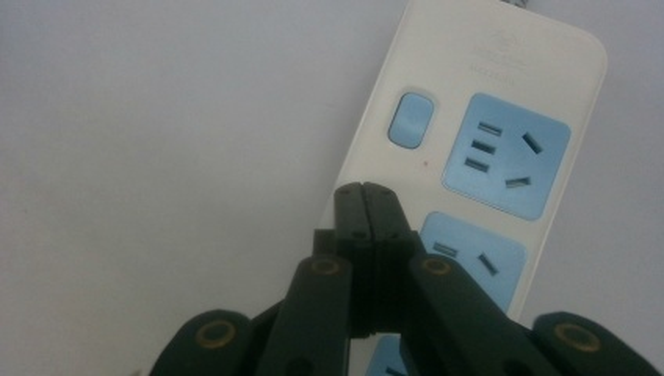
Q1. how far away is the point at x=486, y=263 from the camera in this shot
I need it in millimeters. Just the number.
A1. 109

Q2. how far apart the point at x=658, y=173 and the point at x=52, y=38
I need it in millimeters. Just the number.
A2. 263

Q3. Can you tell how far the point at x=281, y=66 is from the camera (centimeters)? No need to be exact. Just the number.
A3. 15

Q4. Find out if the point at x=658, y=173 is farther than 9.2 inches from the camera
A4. No.

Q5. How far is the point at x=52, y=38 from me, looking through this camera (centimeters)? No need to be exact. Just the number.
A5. 15

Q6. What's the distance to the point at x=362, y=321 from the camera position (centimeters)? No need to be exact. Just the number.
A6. 8

